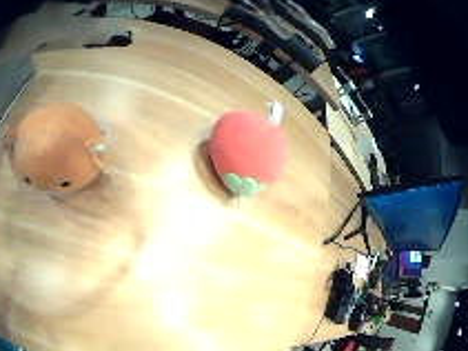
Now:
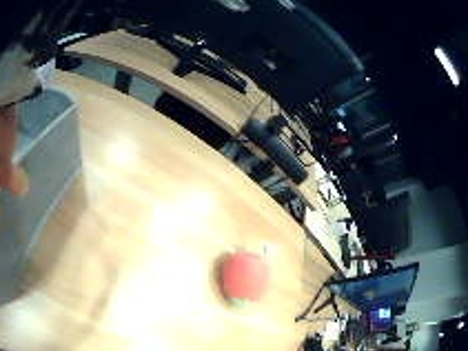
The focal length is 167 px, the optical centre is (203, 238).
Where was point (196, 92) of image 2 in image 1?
out of view
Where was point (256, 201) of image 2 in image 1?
[256, 81]
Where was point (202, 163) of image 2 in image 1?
[177, 42]
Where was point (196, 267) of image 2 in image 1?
[171, 144]
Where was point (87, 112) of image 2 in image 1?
out of view
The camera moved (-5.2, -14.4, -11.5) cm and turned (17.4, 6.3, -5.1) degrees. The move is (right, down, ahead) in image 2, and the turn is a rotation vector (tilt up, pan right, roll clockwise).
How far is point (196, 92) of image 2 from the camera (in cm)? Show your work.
Match in image 1: out of view, so can't triangulate
Depth ≈ 43.0 cm
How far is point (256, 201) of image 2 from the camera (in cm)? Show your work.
Match in image 1: (256, 81)
Lens distortion: too large to triangulate
Depth ≈ 53.3 cm
